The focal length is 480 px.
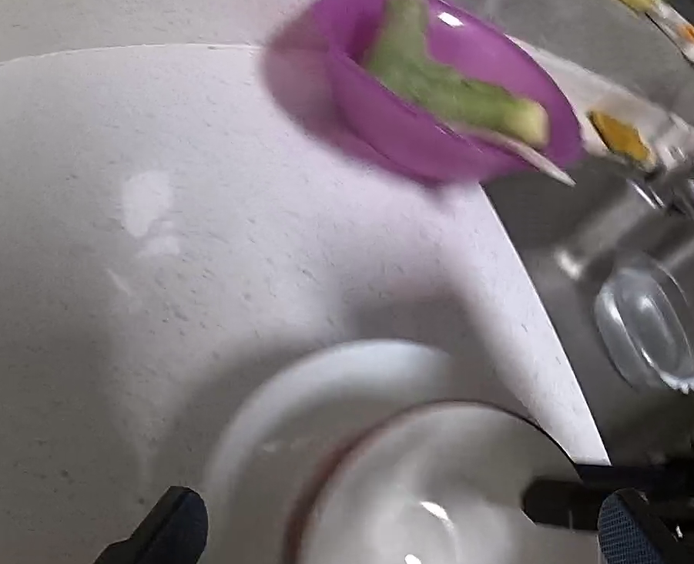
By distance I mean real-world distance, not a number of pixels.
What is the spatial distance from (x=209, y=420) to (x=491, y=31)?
1.490 feet

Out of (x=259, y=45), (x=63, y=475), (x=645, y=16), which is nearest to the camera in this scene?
(x=63, y=475)

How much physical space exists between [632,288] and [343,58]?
2.959ft

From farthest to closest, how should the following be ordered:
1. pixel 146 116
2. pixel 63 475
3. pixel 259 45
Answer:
pixel 259 45, pixel 146 116, pixel 63 475

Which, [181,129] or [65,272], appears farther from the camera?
[181,129]

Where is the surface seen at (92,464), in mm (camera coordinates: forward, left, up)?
(205, 132, -84)

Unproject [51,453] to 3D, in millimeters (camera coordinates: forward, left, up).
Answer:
(199, 153, -78)

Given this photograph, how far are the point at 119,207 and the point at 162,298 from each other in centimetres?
7.5

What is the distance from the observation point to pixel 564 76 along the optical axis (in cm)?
61.8

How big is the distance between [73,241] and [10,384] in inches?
3.77

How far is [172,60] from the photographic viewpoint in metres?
0.376

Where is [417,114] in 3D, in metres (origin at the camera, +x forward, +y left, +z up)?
(0.297, -0.043, 0.110)

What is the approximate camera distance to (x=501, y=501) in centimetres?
18.7

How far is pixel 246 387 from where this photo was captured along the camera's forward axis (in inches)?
10.11

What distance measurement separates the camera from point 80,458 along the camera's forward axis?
0.669ft

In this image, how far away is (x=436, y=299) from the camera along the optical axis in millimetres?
341

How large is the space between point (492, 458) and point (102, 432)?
0.627 feet

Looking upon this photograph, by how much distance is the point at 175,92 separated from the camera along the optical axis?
35.9 centimetres

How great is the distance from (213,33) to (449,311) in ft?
1.091

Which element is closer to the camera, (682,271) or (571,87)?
(571,87)

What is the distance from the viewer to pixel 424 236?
0.372m

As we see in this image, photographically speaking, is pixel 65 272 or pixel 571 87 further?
pixel 571 87

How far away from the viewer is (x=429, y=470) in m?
0.186
